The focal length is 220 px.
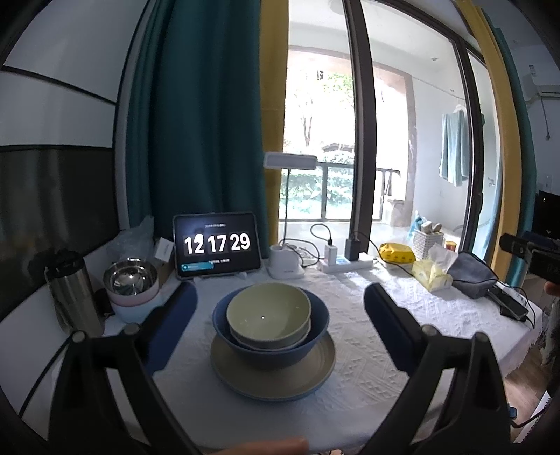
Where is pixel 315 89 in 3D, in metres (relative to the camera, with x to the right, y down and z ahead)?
(0.363, -1.336, 1.778)

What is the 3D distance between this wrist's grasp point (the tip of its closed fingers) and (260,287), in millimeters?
213

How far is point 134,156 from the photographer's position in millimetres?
497

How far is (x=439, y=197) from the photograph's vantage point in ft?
7.052

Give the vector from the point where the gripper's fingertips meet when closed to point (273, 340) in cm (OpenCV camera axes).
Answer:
(-0.5, 10.3, 10.2)

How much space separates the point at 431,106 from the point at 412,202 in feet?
4.236

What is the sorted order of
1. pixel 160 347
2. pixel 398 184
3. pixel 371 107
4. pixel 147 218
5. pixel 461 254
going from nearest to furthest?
pixel 160 347
pixel 147 218
pixel 461 254
pixel 371 107
pixel 398 184

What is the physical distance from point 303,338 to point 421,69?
124.19 inches

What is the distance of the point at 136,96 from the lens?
0.442m

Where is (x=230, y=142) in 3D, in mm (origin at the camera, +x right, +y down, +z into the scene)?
(-137, -239, 574)

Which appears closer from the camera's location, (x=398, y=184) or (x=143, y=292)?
(x=143, y=292)

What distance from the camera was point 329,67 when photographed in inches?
66.43

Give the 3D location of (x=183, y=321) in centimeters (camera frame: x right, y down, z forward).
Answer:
(-4.8, 4.8, 9.3)

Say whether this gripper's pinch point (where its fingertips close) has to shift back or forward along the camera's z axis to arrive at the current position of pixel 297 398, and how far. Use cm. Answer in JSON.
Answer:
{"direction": "forward", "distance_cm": 7.7}

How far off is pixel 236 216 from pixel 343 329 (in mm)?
430

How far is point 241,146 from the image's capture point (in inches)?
22.46

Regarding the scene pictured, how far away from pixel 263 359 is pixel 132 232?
414mm

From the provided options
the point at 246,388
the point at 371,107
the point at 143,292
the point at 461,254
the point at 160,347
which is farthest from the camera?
the point at 371,107

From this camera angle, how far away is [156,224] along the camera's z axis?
628 mm

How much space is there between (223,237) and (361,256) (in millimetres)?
464

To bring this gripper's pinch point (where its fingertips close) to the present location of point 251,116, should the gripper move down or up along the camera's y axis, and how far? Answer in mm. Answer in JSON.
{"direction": "up", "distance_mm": 333}

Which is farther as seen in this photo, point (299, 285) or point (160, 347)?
point (299, 285)

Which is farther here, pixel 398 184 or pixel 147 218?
pixel 398 184

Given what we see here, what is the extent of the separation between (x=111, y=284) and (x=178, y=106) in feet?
1.639

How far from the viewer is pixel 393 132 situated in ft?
6.685

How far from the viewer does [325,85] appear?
1.747 meters

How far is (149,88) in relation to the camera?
46.8cm
